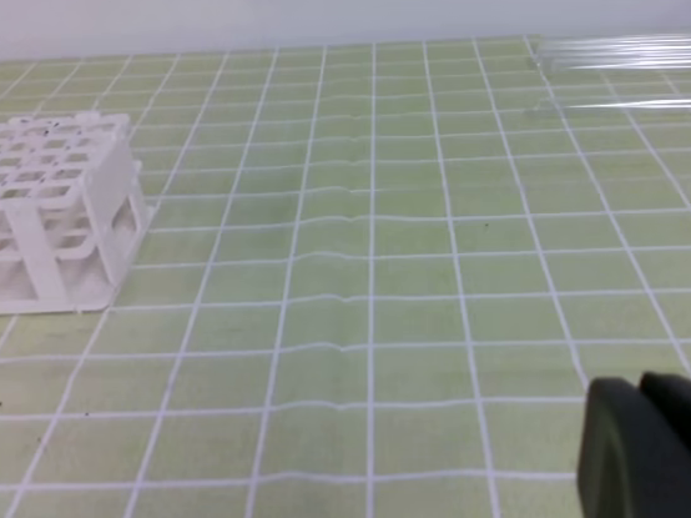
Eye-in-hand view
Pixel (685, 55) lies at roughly 0.66 metres from the camera.
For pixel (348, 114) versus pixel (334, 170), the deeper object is pixel (348, 114).
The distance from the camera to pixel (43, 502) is 0.30 metres.
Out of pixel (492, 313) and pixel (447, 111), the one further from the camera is pixel (447, 111).
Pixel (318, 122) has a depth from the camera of 0.59 metres.
